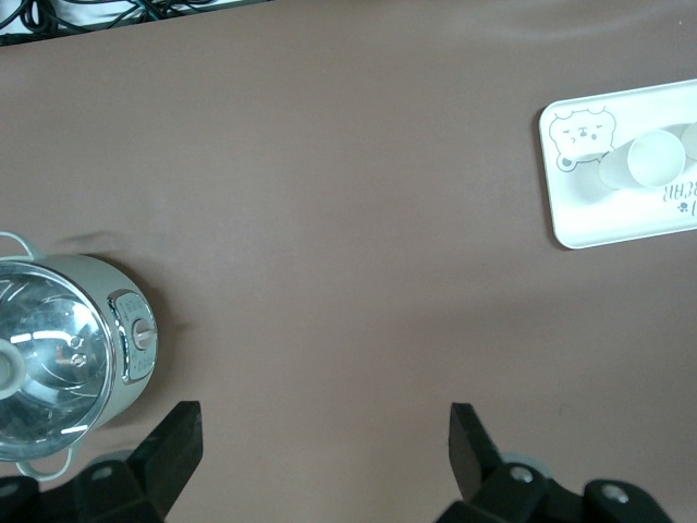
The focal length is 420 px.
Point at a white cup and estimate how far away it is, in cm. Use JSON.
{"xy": [651, 160], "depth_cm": 57.2}
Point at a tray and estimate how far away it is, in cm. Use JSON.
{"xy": [582, 130], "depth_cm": 62.9}
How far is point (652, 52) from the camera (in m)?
0.630
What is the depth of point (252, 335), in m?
0.635
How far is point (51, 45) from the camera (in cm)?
60.9
